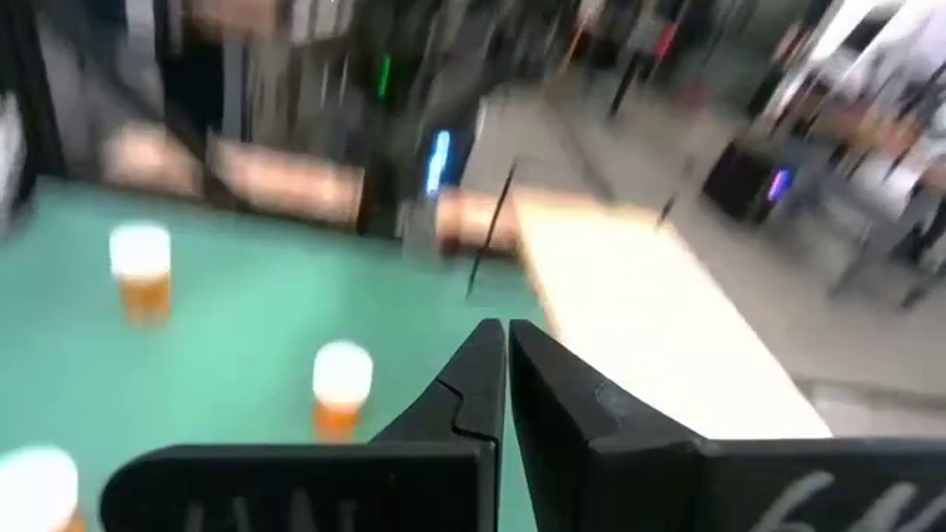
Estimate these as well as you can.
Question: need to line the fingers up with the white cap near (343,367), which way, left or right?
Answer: Left.

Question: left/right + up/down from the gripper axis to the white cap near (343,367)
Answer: Left 0.11 meters, down 0.15 meters.

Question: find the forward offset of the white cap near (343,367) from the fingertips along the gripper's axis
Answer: Roughly 0.23 meters.

